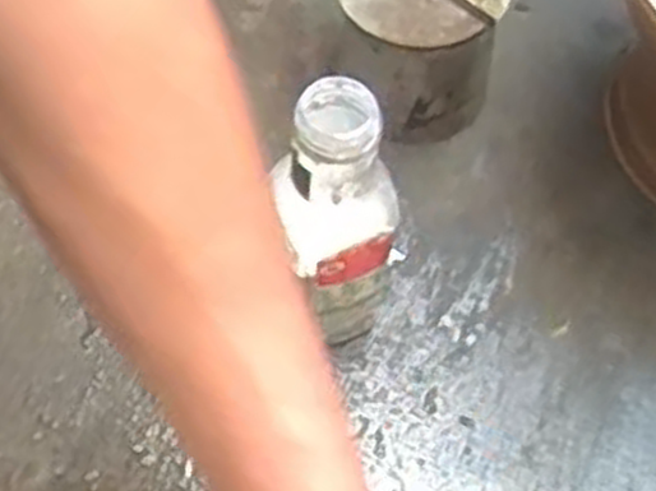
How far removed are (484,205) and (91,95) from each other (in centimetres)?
43.6

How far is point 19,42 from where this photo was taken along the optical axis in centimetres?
27.2

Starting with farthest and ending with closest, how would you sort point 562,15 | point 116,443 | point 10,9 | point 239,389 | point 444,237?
point 562,15, point 444,237, point 116,443, point 239,389, point 10,9

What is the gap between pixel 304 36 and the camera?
0.747 meters

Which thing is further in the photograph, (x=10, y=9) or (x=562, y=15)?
(x=562, y=15)

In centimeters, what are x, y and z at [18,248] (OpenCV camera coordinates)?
(-19.5, 0.2, 63.4)

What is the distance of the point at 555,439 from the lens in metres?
0.605

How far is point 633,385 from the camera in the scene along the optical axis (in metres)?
0.622

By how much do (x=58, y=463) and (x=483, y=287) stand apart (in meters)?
0.276

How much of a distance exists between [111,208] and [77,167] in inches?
0.61

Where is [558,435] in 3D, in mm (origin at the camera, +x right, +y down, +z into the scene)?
(130, 107, 606)

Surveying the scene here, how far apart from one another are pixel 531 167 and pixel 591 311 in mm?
110

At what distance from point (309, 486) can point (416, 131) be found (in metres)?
0.400

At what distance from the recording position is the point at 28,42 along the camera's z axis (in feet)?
0.892

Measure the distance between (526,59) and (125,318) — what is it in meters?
0.485

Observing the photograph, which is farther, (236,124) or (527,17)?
(527,17)

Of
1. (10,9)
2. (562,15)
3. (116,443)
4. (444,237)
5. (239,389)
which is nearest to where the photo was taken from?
(10,9)

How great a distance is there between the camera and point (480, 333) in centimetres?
63.6

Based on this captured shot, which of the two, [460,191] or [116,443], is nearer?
[116,443]

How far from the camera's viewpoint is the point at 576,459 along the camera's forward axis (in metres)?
0.600

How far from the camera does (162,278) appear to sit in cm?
30.1

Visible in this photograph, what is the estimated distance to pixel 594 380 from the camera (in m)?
0.623

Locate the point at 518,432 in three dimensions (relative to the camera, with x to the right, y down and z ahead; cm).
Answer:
(10.8, 10.6, 60.7)
